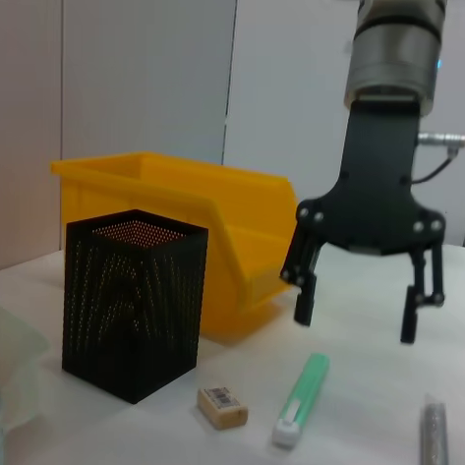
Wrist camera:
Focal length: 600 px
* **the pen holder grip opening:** 97 millimetres
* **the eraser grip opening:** 23 millimetres
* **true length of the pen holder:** 140 millimetres
